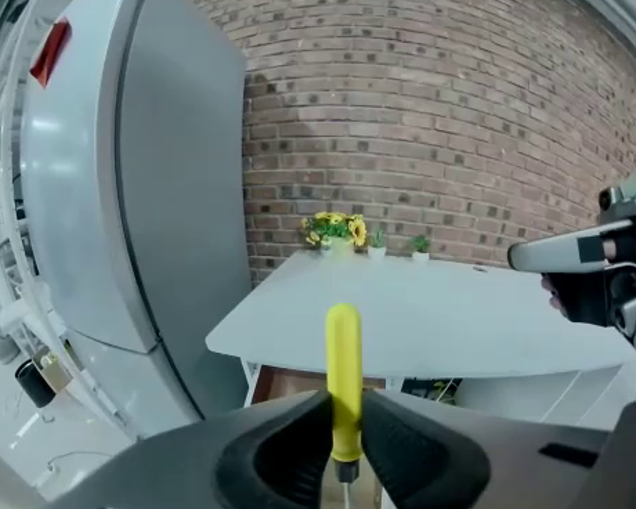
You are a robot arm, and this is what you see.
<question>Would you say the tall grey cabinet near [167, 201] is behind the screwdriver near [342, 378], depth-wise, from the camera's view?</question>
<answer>Yes</answer>
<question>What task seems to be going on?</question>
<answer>Moving a yellow-handled tool with a gripper</answer>
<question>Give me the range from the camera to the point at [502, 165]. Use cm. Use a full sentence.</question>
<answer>The point at [502, 165] is at a depth of 61.2 cm.</answer>
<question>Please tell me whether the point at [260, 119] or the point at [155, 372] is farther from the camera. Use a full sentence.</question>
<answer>Between the point at [155, 372] and the point at [260, 119], the one that lies farther from the camera is the point at [260, 119].</answer>
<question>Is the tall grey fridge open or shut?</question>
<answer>The fridge is shut.</answer>
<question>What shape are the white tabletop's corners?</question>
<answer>Rounded</answer>
